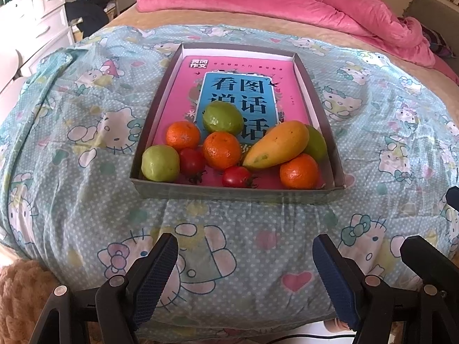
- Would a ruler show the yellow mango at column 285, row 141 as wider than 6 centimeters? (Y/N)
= N
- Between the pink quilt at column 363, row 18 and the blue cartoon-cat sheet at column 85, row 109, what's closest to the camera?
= blue cartoon-cat sheet
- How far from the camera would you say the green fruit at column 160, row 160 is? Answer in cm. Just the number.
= 19.2
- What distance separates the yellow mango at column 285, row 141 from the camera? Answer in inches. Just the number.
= 8.2
